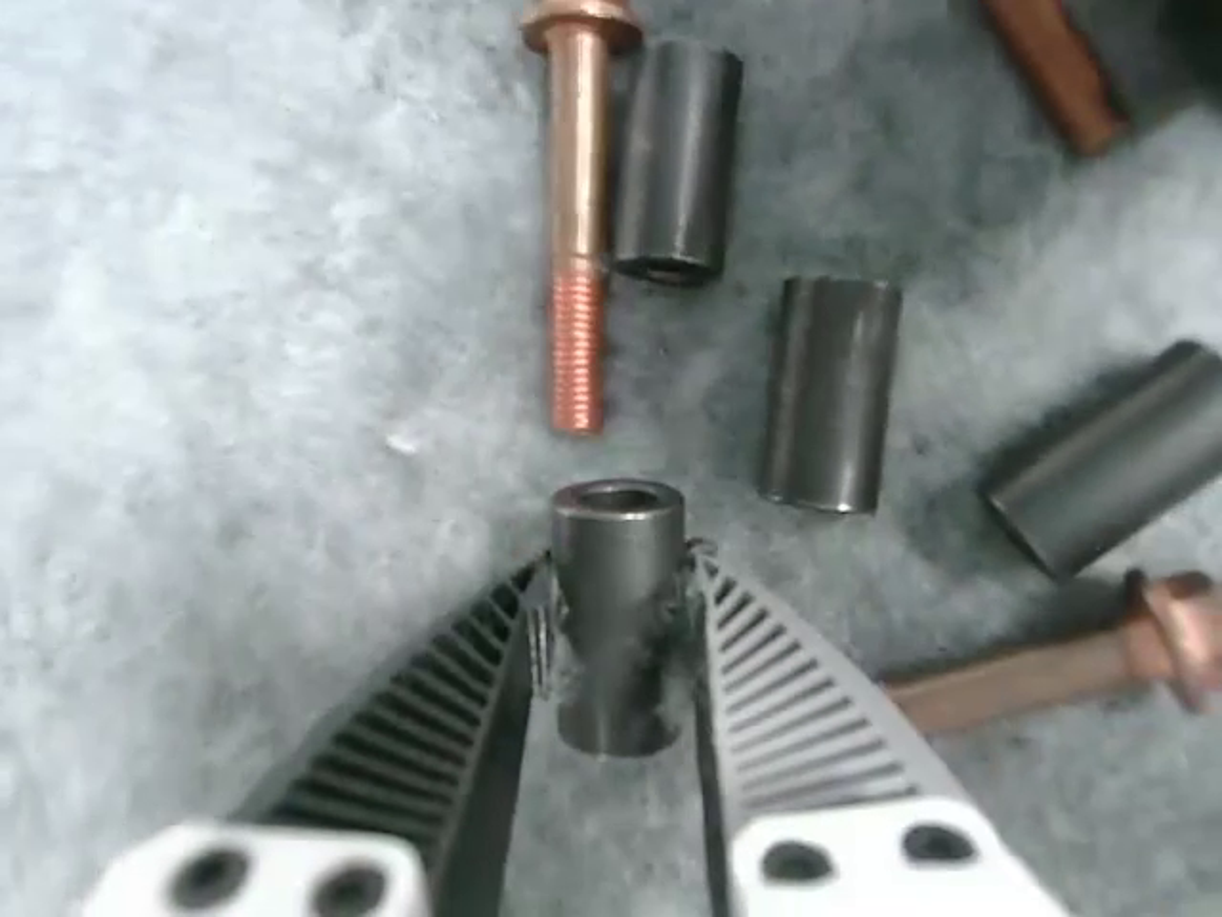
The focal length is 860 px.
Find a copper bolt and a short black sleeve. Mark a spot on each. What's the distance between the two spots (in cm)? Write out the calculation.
Copper bolt: at (573, 213), depth ≈ 13.9 cm
Short black sleeve: at (615, 616), depth ≈ 11.5 cm
Gap in the image plane ≈ 6.1 cm
Depth gap = 13.9 - 11.5 = 2.4 cm
Total distance = √(gap in the image plane² + depth gap²) = √(6.1² + 2.4²) = 6.6 cm
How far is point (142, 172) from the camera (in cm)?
17.2
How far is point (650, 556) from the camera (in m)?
0.11
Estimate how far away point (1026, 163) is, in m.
0.13
